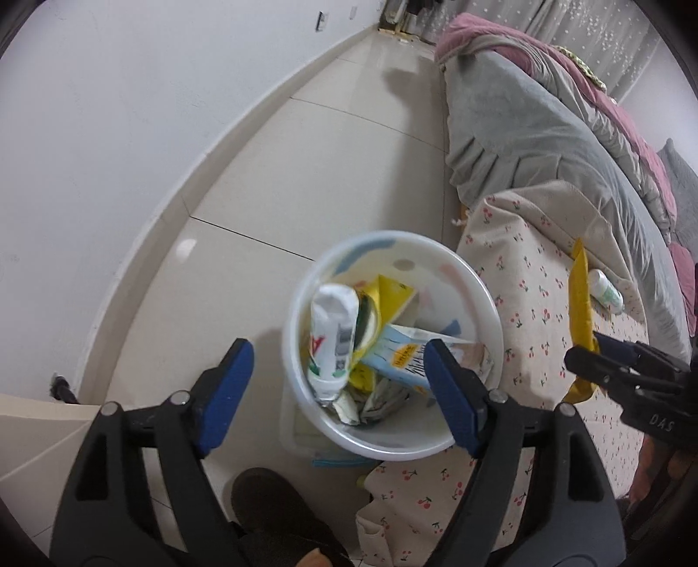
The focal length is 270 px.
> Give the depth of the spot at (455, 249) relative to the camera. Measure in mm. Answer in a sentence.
The distance from the camera to the spot at (455, 249) is 644mm.
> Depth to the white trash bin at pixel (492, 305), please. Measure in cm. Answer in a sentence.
Relative to the camera, the white trash bin at pixel (492, 305) sits at a depth of 21.3cm.
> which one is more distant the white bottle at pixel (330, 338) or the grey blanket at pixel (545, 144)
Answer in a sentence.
Of the white bottle at pixel (330, 338) and the grey blanket at pixel (545, 144), the camera is farther from the grey blanket.
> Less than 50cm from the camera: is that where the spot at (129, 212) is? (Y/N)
Y
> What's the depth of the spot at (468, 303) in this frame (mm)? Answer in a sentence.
Looking through the camera, the spot at (468, 303) is about 232mm away.
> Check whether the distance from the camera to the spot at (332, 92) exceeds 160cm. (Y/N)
N
